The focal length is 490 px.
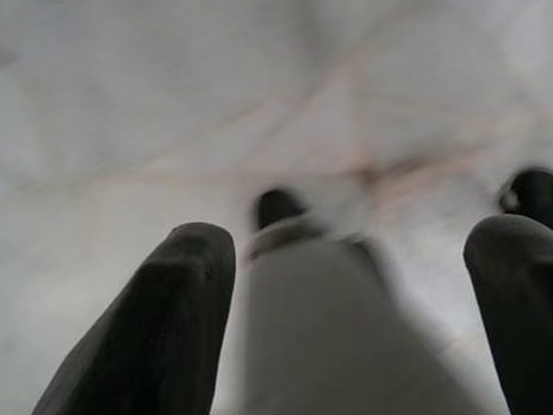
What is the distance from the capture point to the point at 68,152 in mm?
609

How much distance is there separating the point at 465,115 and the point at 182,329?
59.7cm

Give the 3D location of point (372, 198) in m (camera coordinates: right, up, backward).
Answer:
(0.125, 0.011, -0.617)

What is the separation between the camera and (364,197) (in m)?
0.62

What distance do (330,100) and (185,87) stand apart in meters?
0.18

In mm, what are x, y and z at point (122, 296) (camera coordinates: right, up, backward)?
(-23, -13, -74)

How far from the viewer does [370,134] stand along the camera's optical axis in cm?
59.8

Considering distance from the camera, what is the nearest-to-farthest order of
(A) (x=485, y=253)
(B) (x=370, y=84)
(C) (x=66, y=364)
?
(C) (x=66, y=364) < (A) (x=485, y=253) < (B) (x=370, y=84)

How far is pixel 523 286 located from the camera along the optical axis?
2.86 inches

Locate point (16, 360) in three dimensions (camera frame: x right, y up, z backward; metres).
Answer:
(-0.333, -0.197, -0.651)

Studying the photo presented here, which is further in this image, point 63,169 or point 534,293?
point 63,169

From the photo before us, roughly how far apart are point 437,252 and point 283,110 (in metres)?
0.27

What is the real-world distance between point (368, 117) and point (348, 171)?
7.1 centimetres

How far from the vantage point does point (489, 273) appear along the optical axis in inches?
3.52

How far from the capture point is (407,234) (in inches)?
24.71

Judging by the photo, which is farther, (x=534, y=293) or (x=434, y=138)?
(x=434, y=138)

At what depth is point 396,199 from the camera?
0.62 meters

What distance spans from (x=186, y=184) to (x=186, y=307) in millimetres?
556

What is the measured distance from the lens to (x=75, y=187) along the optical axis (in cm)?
61.9

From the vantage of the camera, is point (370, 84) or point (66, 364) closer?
point (66, 364)

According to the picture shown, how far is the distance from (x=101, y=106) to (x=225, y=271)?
555 millimetres

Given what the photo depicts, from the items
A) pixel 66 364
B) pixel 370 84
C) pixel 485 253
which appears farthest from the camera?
pixel 370 84

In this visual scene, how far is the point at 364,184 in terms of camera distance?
61.0 centimetres
